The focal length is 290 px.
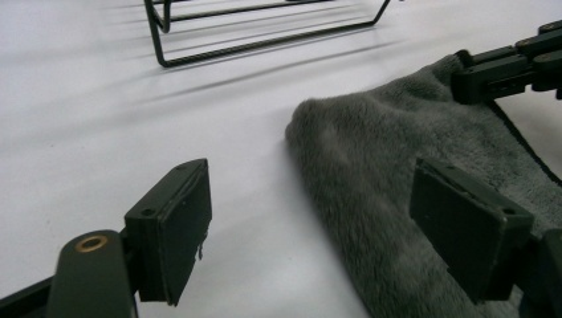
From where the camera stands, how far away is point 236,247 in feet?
0.454

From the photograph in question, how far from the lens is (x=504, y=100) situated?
0.825 feet

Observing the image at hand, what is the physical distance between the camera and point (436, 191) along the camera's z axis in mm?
81

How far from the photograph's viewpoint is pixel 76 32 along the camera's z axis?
188 millimetres

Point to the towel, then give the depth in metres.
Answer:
(398, 172), 0.167 metres

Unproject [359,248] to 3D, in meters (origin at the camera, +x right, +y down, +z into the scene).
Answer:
(0.039, 0.045, 0.144)

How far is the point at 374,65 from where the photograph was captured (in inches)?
9.37

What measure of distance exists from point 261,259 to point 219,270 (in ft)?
0.067

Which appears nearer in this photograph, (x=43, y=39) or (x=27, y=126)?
(x=27, y=126)

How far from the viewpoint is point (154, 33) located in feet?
0.536

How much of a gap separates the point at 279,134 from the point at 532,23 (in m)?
0.384

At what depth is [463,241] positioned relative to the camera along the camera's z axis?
0.232ft

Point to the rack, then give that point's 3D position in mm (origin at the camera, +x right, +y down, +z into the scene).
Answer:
(265,33), at (-13, -100, 229)

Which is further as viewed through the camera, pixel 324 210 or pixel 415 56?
pixel 415 56

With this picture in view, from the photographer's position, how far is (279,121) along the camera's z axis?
0.185 m

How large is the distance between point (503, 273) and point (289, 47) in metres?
0.204

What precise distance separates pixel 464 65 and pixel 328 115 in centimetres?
10.5

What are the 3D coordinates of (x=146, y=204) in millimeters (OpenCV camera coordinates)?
(-30, 10, 64)
